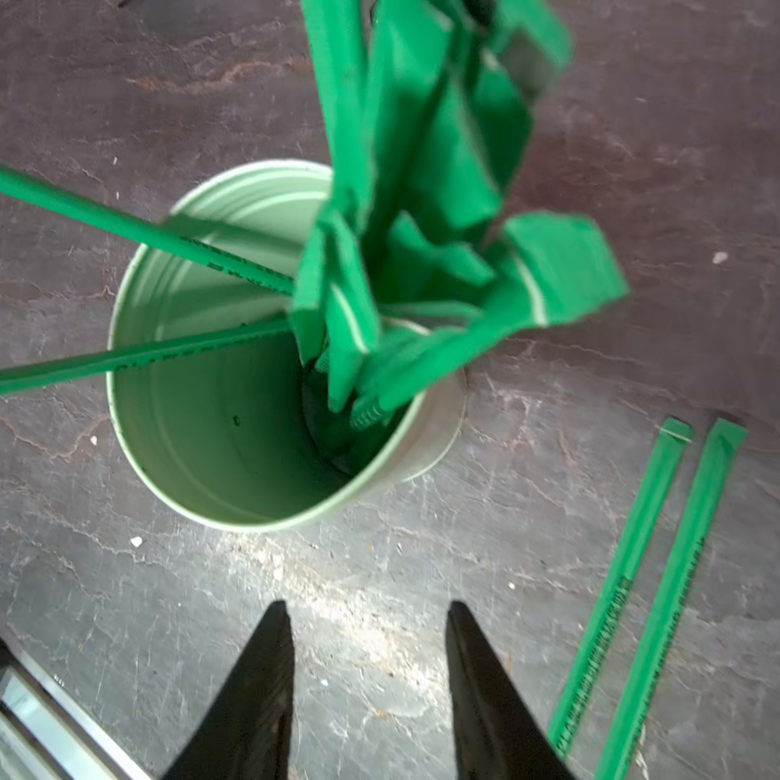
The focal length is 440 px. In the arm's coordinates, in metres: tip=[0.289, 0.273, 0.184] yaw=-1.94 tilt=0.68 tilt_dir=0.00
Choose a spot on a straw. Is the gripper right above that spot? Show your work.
Straw: at (676, 431)
Going straight down, the gripper lands at: (454, 524)
Error right in the image: about 0.117 m
Error up in the image: about 0.050 m
Image right, in the arm's axes = (cos(yaw), sin(yaw)) = (cos(-1.94), sin(-1.94)) = (-0.361, -0.933)
Image up, in the arm's axes = (-sin(yaw), cos(yaw)) = (0.933, -0.361)
Move = error right * image right + error up * image up = 0.117 * (-0.361, -0.933) + 0.050 * (0.933, -0.361) = (0.004, -0.127) m
New position = tip + move = (0.289, 0.273) + (0.004, -0.127) = (0.293, 0.146) m
Length of the move = sqrt(0.004^2 + (-0.127)^2) = 0.127 m
Lined up (within 0.02 m)? 0.127 >= 0.02, so no
